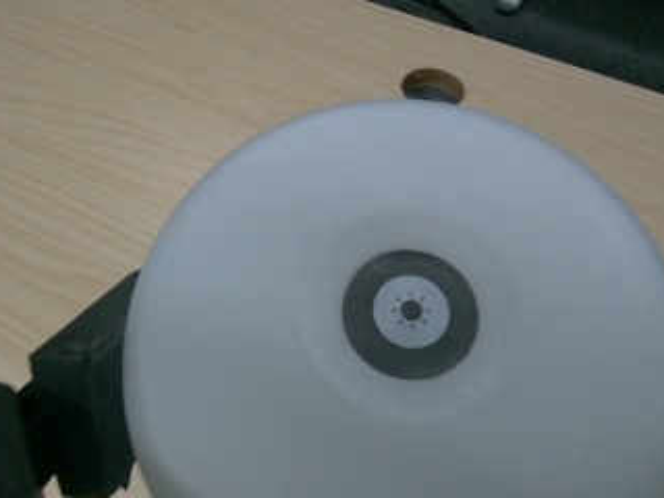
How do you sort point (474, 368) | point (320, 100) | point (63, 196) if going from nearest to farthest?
point (474, 368)
point (63, 196)
point (320, 100)

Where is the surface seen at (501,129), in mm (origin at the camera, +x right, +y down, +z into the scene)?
(28, -19, 72)

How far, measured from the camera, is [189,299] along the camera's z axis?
0.064 m

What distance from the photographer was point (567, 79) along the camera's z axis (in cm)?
35.5

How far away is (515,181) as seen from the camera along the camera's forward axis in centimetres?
6.9

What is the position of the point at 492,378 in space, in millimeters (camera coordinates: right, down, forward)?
(21, 17, 58)

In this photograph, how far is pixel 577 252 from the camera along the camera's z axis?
0.210ft

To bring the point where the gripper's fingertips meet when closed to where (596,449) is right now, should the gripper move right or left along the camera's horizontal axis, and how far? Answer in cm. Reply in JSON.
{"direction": "right", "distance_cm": 2.0}

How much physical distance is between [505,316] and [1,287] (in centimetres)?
28.8

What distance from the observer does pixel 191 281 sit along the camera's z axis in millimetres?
66

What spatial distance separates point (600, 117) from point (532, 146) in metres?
0.324

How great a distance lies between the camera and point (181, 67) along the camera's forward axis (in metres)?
0.360

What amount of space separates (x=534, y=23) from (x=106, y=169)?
1590 millimetres

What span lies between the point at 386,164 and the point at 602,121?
0.336 meters

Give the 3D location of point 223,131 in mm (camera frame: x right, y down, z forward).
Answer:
(-77, -83, 323)

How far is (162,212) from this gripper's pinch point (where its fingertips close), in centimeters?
21.2

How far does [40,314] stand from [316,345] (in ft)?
0.807

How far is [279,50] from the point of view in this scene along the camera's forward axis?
1.219 ft

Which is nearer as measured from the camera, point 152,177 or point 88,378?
point 88,378

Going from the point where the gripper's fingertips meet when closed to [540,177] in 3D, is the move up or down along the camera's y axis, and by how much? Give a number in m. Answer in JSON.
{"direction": "up", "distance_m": 0.018}

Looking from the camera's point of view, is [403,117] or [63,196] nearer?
[403,117]

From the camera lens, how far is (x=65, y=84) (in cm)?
35.0

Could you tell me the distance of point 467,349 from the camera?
0.060 metres

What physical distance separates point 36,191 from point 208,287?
0.951ft

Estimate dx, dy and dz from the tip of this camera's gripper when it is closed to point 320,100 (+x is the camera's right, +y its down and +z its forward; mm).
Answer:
(-21, -118, 228)

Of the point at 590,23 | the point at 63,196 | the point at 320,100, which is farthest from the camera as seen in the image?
the point at 590,23

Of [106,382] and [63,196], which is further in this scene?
[63,196]
